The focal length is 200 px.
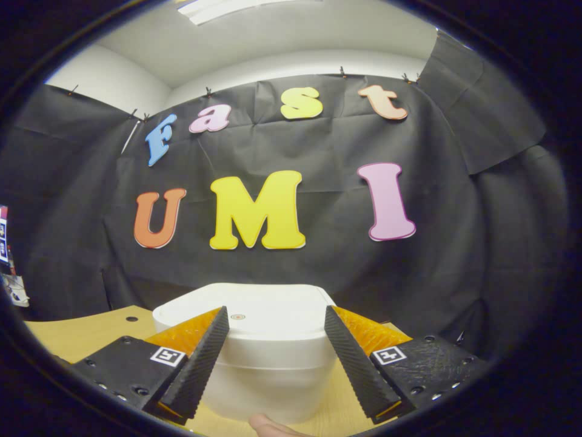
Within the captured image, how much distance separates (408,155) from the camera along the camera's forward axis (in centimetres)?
59.7

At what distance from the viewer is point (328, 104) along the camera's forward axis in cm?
72.3

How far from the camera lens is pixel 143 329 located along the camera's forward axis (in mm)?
445

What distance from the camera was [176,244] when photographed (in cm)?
67.3

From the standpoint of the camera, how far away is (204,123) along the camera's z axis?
0.780 metres

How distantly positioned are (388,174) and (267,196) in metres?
0.432

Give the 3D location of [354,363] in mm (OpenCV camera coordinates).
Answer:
(35, 83, 69)

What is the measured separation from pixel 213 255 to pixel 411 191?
747mm

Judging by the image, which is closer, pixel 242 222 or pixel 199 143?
pixel 242 222

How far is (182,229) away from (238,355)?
27.04 inches

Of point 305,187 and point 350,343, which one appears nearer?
point 350,343

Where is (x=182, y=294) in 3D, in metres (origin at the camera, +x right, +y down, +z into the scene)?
(-0.431, 0.342, 0.633)

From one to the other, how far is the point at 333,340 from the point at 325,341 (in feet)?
0.101

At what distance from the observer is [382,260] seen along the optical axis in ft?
1.865

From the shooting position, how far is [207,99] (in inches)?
32.52

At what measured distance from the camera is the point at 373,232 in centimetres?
57.9

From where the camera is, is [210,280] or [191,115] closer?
[210,280]

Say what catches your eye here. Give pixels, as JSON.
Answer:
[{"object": "closed lid", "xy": [257, 312]}, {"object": "bin", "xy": [267, 376]}]
